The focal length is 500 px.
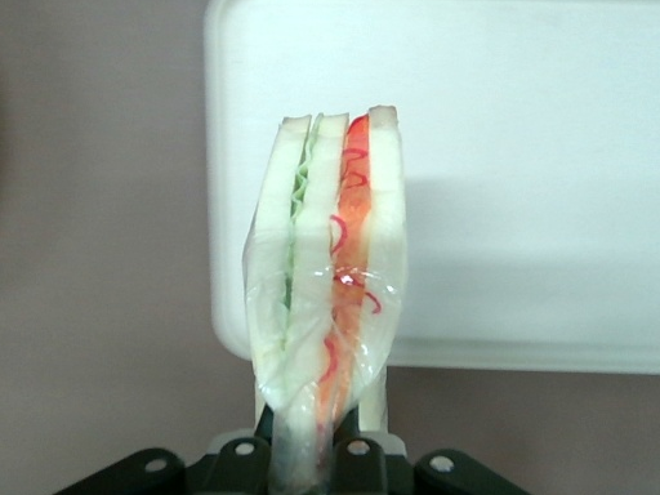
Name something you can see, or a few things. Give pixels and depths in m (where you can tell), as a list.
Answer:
- cream-white tray (557,165): 0.338 m
- clear-wrapped sandwich (324,268)

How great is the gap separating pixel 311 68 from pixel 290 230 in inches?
8.97

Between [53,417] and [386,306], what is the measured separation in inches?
15.07

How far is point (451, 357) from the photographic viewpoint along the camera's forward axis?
0.37 meters

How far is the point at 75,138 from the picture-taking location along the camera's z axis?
1.198 ft

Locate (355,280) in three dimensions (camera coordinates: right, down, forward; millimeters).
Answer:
(7, 9, 138)

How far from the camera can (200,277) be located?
379 millimetres

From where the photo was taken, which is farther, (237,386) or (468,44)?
(237,386)

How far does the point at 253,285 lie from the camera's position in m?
0.14

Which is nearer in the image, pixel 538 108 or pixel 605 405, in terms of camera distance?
pixel 538 108

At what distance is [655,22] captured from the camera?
1.038 feet

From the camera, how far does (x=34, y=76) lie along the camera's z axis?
35.9 cm

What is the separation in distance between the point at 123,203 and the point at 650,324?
396 millimetres

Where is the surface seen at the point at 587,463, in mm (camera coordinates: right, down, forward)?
(202, 170, 381)

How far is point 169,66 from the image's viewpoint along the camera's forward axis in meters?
0.35

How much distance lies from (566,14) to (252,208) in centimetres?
24.9

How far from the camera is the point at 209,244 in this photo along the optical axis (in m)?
0.37

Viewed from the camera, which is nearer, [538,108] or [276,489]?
[276,489]
